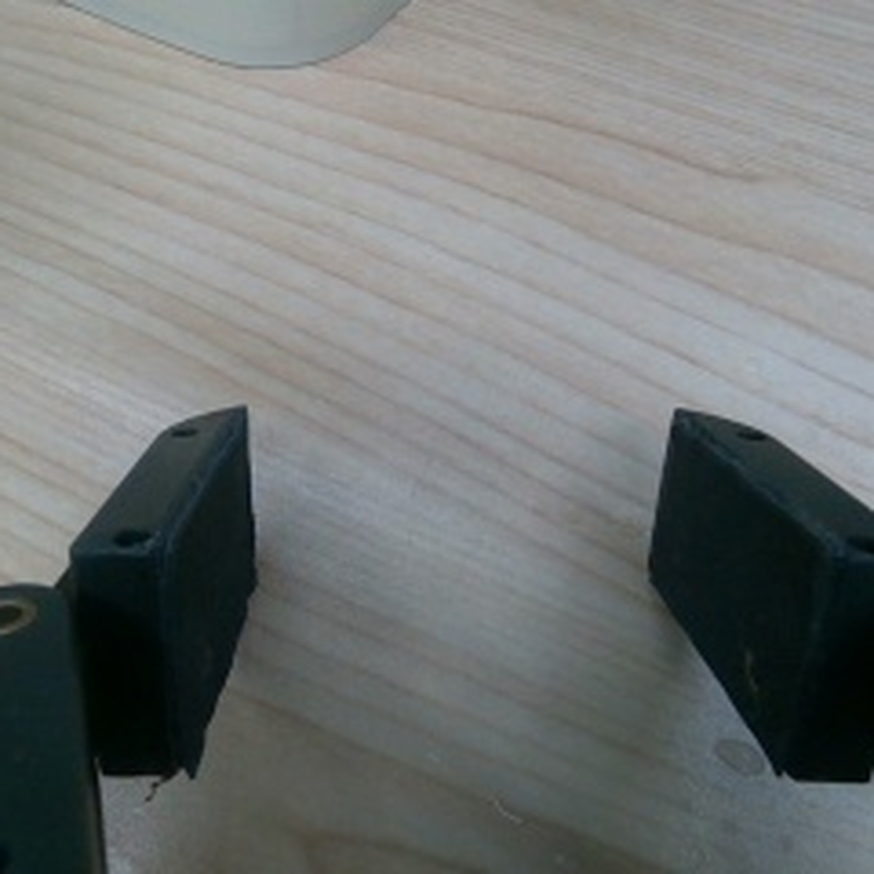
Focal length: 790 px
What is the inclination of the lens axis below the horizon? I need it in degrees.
62°.
